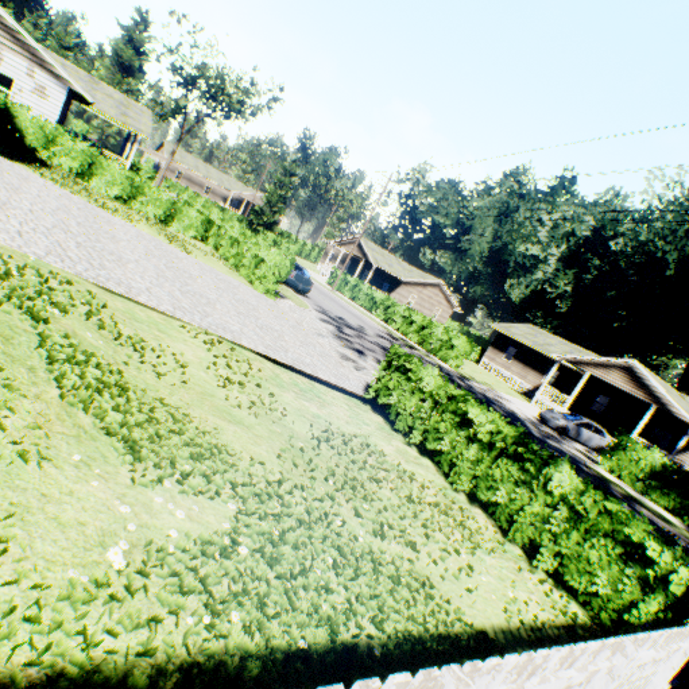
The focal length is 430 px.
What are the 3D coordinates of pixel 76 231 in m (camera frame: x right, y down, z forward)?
(-6.76, -2.85, 10.70)

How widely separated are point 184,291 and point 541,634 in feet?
34.2

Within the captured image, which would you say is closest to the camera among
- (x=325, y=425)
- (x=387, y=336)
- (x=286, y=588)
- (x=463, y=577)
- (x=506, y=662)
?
(x=506, y=662)

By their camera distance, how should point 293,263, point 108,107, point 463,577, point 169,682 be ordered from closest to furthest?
point 169,682
point 463,577
point 293,263
point 108,107

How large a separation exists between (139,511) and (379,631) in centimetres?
246

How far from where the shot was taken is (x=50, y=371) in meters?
3.82

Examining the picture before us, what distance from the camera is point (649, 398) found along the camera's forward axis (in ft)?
101

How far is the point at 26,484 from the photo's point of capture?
3.07 m

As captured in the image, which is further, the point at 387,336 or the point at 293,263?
the point at 387,336

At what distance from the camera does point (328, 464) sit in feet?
22.7

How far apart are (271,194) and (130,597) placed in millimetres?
62678

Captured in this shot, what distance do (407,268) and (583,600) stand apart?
168 feet

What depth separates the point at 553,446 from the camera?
21600 mm

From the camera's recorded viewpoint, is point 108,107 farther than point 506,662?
Yes

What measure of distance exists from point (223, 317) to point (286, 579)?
8.44 metres

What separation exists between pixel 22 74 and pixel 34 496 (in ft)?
92.5

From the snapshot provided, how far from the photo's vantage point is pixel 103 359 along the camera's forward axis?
5085mm

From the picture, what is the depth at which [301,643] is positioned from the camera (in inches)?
131

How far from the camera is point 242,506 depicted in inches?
175

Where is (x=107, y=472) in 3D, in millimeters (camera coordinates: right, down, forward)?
(-2089, 1124, 3733)

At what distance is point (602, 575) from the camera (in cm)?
711

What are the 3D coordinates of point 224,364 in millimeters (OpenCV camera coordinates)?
(-2330, 388, 8279)
